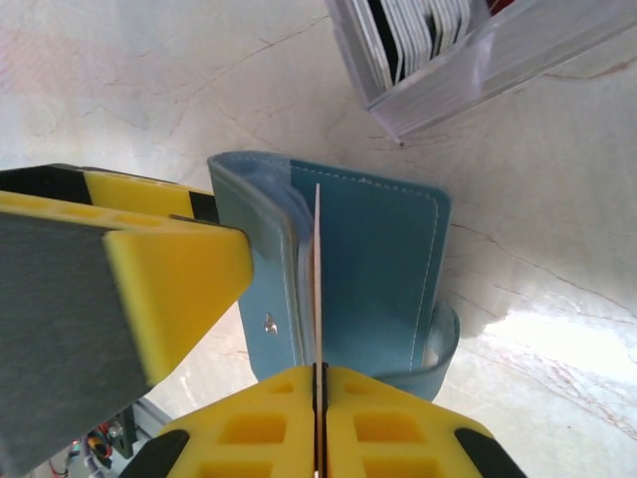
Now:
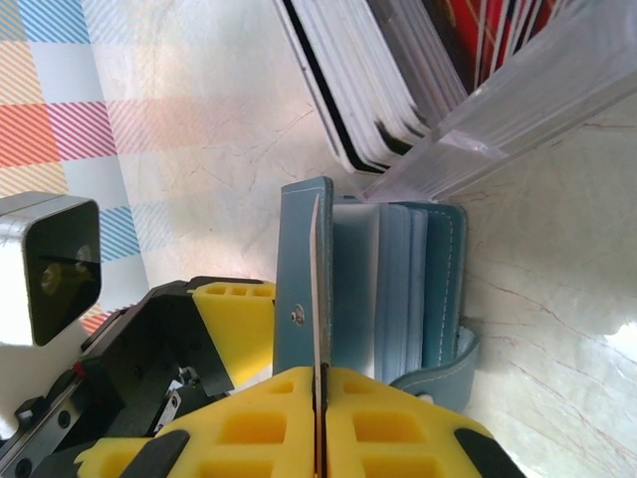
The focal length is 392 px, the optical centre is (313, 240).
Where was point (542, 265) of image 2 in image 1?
[494, 200]
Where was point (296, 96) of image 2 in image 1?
[247, 30]
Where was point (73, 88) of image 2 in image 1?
out of view
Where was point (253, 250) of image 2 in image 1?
hidden
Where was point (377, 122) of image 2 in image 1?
[427, 14]
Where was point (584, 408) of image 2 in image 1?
[514, 324]
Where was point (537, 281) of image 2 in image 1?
[487, 215]
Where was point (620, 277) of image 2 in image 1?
[558, 206]
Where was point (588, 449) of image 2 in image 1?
[512, 358]
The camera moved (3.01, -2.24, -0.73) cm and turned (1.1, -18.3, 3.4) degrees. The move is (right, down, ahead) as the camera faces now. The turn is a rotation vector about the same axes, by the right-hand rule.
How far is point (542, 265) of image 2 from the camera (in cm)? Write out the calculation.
Same point in image 1: (494, 200)
Lens distortion: small
Corrected for the turn = (494, 200) rotated by (-1.1, 18.3, -3.4) degrees = (675, 181)
Shift in x = 675 - 542 = 133 px
Pixels from centre = 675 - 313 = 362 px
Depth = (focal length * move right - pixels from centre * move ahead) / shift = (392 * 3.01 - 362 * (-0.73)) / 133 = (1179.92 - (-264.26)) / 133 = 1444.18 / 133 = 10.9 cm
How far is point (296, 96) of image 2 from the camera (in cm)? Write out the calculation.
Same point in image 1: (247, 30)
Lens distortion: small
Corrected for the turn = (247, 30) rotated by (-1.1, 18.3, -3.4) degrees = (361, 42)
Shift in x = 361 - 296 = 65 px
Pixels from centre = 361 - 313 = 48 px
Depth = (focal length * move right - pixels from centre * move ahead) / shift = (392 * 3.01 - 48 * (-0.73)) / 65 = (1179.92 - (-35.04)) / 65 = 1214.96 / 65 = 18.7 cm
